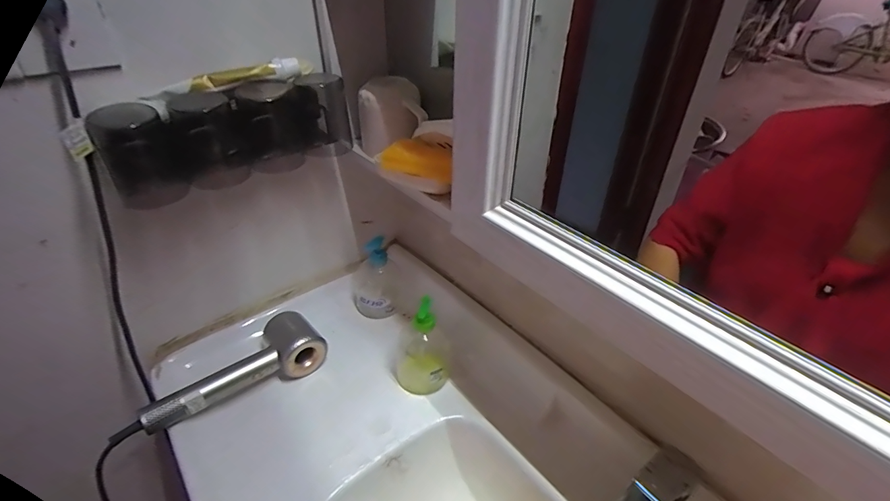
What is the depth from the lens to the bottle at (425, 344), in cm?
64.4
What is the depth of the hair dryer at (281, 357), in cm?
65.1
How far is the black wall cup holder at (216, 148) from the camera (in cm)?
54.0
